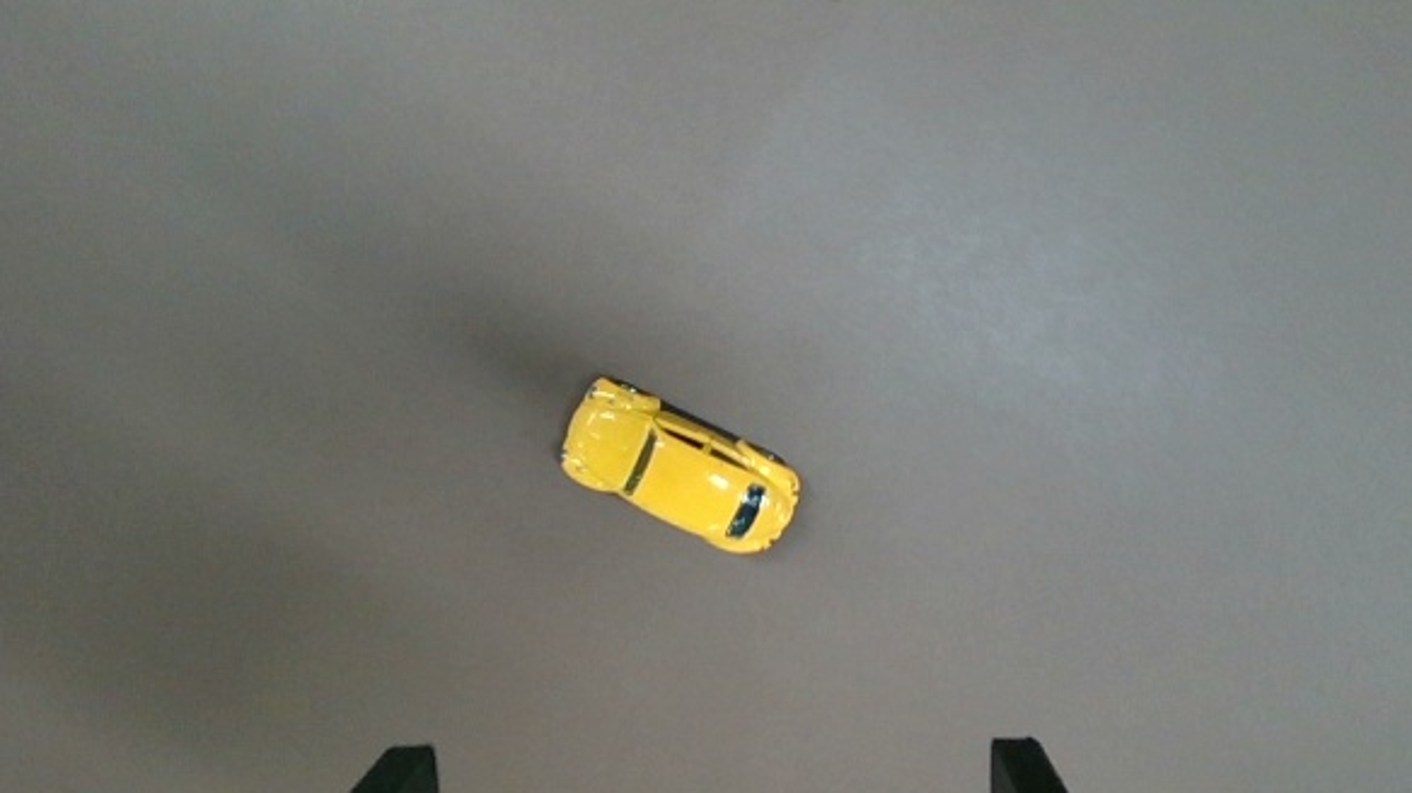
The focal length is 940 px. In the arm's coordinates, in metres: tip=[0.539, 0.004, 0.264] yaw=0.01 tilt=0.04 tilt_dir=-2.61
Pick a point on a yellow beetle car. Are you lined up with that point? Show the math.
Yellow beetle car: at (702, 479)
Spot straight below the gripper: (767, 478)
Error right in the image ≈ -0.027 m
Error up in the image ≈ 0.001 m
Image right, in the arm's axes = (cos(yaw), sin(yaw)) = (cos(0.01), sin(0.01)) = (1.000, 0.010)
Image up, in the arm's axes = (-sin(yaw), cos(yaw)) = (-0.010, 1.000)
Move = error right × image right + error up × image up = -0.027 × (1.000, 0.010) + 0.001 × (-0.010, 1.000) = (-0.027, 0.001) m
New position = tip + move = (0.539, 0.004) + (-0.027, 0.001) = (0.512, 0.005) m
Distance to move = √((-0.027)² + 0.001²) = 0.027 m
Lined up (within 0.02 m)? 0.027 ≥ 0.02, so no
